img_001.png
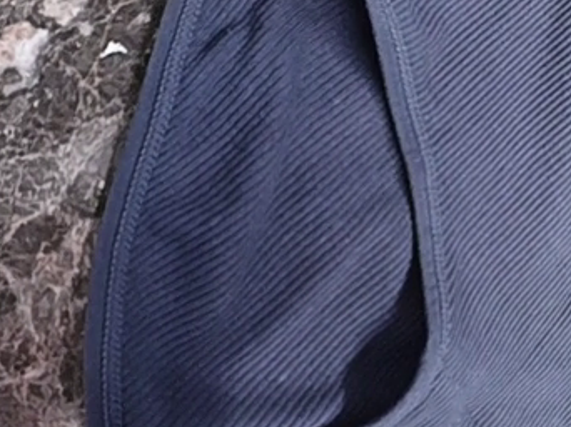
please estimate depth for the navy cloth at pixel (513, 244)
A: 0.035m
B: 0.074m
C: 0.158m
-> C
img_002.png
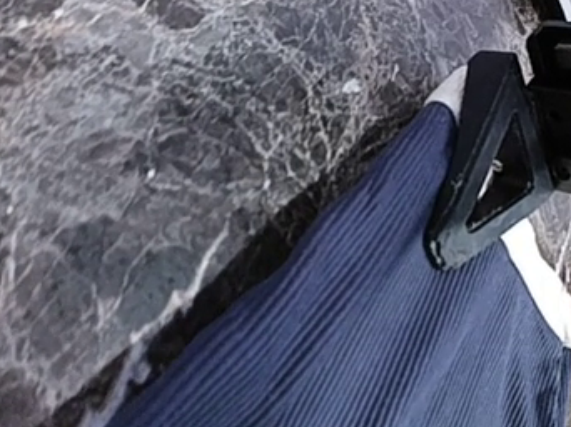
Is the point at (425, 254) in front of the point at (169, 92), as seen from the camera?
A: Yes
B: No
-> B
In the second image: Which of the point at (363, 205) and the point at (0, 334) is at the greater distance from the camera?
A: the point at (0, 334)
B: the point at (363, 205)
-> B
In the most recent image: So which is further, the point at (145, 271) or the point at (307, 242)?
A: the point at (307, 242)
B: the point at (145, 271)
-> A
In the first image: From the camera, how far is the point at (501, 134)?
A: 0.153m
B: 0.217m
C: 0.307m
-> A
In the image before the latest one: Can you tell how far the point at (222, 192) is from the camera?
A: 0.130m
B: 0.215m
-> A
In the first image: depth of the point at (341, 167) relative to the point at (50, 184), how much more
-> 0.021m
